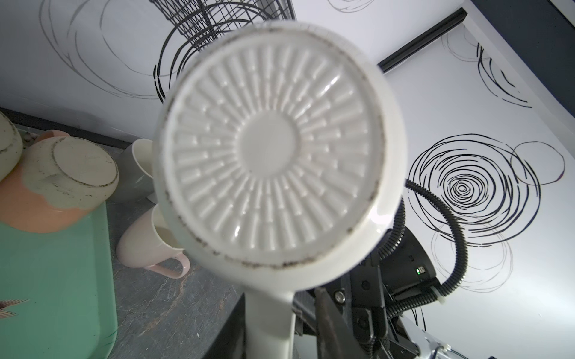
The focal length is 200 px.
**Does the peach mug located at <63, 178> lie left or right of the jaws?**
left

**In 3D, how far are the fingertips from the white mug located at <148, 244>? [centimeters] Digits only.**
28.1

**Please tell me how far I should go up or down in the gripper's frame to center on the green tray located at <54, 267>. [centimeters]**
down by 11.5

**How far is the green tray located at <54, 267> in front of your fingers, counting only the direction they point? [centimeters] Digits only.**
11.7

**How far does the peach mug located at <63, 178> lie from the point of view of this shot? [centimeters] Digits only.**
22.2

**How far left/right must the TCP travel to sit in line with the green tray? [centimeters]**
left by 28.9

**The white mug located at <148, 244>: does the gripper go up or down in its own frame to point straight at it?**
down

